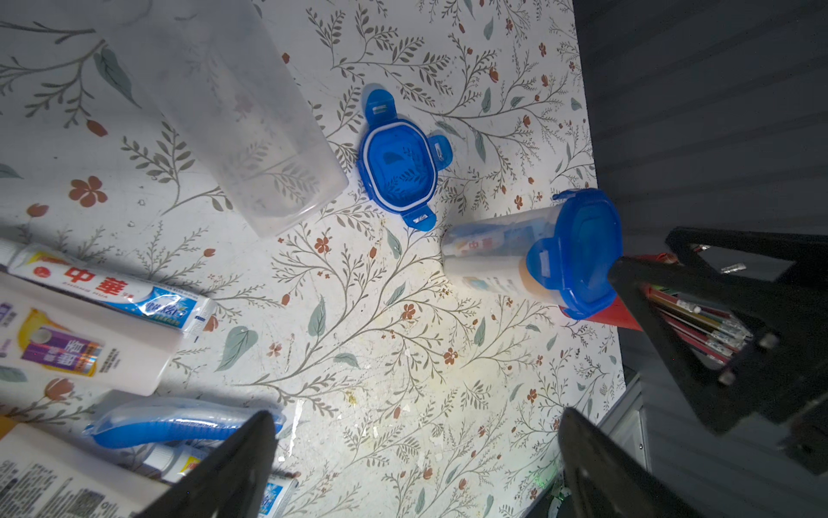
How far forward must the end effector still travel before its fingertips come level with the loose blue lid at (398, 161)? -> 23.5 centimetres
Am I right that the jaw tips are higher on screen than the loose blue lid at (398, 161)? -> no
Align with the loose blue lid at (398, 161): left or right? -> left
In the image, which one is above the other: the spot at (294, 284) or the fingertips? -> the spot at (294, 284)
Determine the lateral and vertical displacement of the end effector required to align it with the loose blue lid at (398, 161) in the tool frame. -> left: 1.4 centimetres, up: 3.9 centimetres
